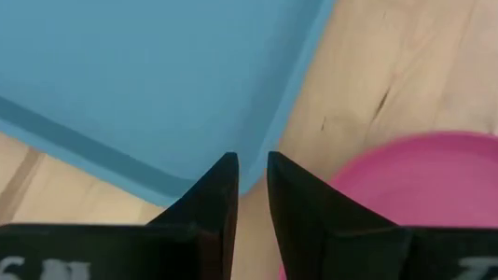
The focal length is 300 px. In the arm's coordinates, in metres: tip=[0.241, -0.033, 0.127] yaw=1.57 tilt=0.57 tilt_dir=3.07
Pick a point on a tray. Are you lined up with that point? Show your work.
Tray: at (124, 51)
Where the gripper would land: (227, 175)
Offset right in the picture ≈ -0.092 m
Offset up in the picture ≈ 0.110 m
Picture right, in the arm's axes = (cos(yaw), sin(yaw)) = (cos(1.57), sin(1.57)) = (0.001, 1.000)
Picture up, in the arm's axes = (-sin(yaw), cos(yaw)) = (-1.000, 0.001)
Move = offset right × picture right + offset up × picture up = -0.092 × (0.001, 1.000) + 0.110 × (-1.000, 0.001) = (-0.110, -0.092) m
New position = tip + move = (0.241, -0.033) + (-0.110, -0.092) = (0.131, -0.125) m
Distance to move = √((-0.110)² + (-0.092)²) = 0.143 m
Lined up (within 0.02 m)? 0.143 ≥ 0.02, so no
